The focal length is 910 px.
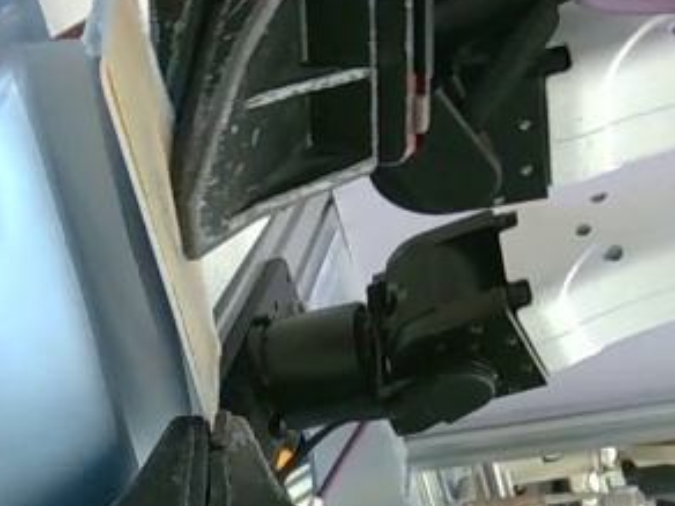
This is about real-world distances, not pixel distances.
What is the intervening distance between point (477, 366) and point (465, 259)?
0.168 ft

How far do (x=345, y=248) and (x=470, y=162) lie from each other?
461 mm

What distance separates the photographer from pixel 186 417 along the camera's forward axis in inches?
5.46

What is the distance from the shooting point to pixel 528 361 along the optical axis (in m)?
0.428

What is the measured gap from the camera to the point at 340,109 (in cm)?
22.6

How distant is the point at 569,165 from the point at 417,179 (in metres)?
0.057

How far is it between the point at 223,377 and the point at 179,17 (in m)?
0.268

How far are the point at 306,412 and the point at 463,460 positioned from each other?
42.7cm

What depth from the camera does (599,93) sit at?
1.078 ft

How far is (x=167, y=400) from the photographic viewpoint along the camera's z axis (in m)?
0.134

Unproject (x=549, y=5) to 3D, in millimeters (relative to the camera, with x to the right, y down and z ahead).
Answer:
(66, -79, 308)

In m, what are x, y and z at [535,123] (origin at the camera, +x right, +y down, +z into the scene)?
(0.067, -0.044, 0.331)

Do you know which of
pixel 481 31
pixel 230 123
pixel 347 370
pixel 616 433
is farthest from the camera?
pixel 616 433

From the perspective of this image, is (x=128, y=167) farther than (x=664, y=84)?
No

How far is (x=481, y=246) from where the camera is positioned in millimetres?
444

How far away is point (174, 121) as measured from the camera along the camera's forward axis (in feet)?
0.571

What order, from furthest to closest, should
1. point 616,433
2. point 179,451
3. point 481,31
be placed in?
point 616,433, point 481,31, point 179,451

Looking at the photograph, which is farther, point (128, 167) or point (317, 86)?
point (317, 86)

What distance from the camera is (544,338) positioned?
1.384ft

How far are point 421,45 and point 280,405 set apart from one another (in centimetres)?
27.2

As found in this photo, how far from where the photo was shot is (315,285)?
2.159ft

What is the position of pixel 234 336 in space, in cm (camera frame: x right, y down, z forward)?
(-5.4, 4.4, 46.7)
